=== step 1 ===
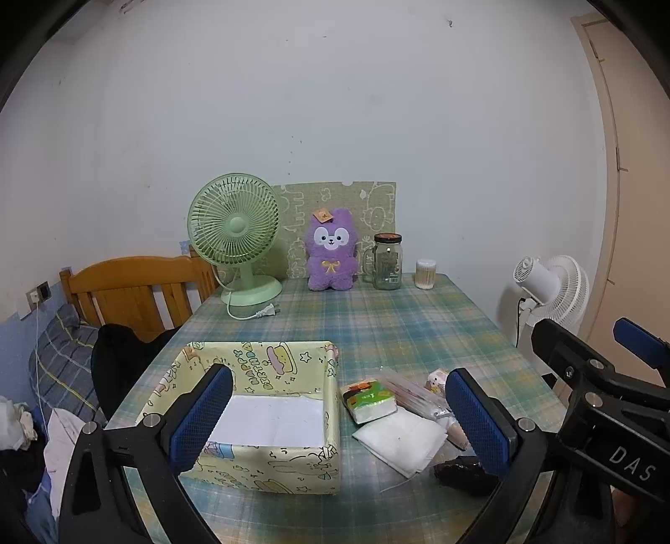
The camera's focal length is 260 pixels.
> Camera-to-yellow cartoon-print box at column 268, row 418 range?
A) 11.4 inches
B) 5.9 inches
A
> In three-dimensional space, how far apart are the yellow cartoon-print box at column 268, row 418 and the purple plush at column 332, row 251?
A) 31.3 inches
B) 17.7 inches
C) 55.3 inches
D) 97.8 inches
B
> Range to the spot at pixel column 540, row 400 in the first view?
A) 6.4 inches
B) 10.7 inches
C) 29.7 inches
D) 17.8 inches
B
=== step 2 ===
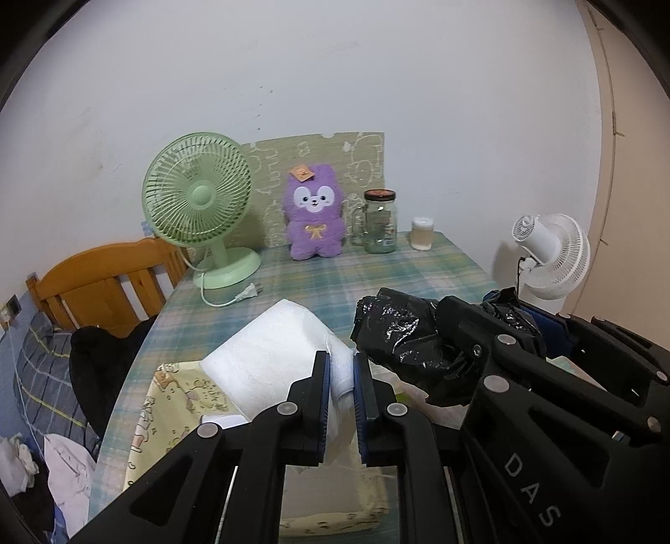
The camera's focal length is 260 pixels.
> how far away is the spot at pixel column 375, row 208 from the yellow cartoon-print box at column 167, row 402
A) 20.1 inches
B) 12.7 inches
A
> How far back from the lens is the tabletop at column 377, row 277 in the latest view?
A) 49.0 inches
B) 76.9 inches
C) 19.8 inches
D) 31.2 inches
C
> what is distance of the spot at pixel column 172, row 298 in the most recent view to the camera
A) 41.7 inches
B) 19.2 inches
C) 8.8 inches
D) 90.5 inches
B
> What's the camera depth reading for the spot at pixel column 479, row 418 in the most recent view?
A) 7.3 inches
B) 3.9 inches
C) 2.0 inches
C
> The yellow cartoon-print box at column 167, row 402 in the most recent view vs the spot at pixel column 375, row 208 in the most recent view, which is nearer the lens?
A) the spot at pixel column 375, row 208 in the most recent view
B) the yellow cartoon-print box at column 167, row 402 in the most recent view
B
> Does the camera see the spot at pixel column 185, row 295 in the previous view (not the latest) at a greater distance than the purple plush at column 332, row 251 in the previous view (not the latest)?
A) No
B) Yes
B
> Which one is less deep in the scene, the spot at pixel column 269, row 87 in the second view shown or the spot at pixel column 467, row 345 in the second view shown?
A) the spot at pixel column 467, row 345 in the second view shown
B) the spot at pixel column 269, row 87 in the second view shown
A
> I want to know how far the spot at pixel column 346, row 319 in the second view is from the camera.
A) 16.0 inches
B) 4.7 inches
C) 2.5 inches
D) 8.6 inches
A
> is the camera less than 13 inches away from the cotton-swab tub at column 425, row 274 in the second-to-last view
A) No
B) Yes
A
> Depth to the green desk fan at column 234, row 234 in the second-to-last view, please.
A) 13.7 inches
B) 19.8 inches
B
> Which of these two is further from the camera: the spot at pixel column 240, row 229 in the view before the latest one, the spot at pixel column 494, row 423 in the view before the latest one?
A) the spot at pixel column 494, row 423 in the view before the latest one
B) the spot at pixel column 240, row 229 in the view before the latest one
B
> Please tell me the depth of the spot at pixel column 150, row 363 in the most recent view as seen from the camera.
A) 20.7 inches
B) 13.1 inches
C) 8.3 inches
B
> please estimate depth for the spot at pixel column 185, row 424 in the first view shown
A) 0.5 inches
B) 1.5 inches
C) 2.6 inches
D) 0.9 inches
C
